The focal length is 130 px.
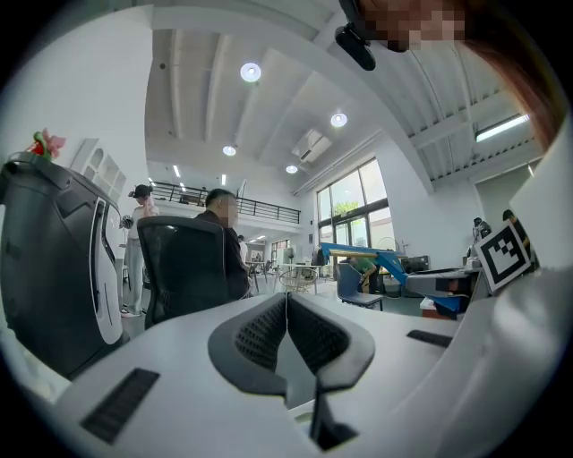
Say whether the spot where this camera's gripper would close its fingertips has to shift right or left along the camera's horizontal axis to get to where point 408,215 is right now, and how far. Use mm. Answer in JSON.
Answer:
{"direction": "right", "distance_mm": 3458}

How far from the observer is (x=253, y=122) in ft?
15.738

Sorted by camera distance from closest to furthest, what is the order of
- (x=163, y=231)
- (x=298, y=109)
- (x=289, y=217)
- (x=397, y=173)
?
(x=163, y=231), (x=397, y=173), (x=298, y=109), (x=289, y=217)

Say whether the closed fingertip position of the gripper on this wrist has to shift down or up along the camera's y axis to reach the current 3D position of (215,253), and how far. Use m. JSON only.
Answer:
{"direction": "down", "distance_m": 0.053}

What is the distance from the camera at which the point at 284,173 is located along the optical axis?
7501 mm

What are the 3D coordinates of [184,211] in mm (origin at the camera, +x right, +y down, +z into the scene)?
(-4224, -640, 4909)

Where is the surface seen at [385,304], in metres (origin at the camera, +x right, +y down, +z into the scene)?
(2.094, 1.642, 2.245)

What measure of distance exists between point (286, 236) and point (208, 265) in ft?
24.202

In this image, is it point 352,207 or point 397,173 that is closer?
point 397,173

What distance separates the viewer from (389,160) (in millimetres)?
3635

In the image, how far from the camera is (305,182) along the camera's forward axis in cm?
696.9

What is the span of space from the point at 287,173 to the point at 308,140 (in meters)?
2.729

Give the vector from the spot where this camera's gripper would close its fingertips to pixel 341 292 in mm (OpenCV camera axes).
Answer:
(678, 764, 1396)

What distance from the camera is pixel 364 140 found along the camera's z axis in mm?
4136

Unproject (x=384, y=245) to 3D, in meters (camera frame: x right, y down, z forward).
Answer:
(3.237, 0.617, 3.862)

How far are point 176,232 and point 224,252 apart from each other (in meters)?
0.218

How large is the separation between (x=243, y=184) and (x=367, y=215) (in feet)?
18.936

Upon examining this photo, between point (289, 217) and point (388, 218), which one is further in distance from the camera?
point (289, 217)

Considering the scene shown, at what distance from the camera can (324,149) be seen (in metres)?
5.439

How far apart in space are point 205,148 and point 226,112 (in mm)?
2044

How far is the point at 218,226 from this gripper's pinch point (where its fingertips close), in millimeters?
469

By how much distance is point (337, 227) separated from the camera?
19.038 feet

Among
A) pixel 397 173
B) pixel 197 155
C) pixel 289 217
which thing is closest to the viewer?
pixel 397 173

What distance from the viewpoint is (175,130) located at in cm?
421.2

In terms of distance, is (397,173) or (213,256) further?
(397,173)

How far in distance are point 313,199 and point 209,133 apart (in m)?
6.057

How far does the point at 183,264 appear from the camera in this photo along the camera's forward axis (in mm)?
493
